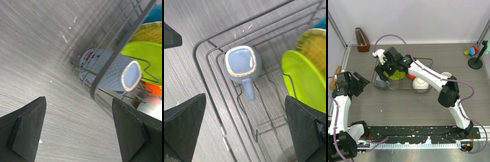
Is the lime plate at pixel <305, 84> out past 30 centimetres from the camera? No
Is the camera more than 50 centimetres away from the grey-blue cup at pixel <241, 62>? No
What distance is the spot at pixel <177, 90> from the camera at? Roughly 33.7 centimetres
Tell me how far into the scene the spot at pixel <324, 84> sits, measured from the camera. Roughly 16.5 centimetres
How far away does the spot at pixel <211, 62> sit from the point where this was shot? Roughly 32.5 centimetres
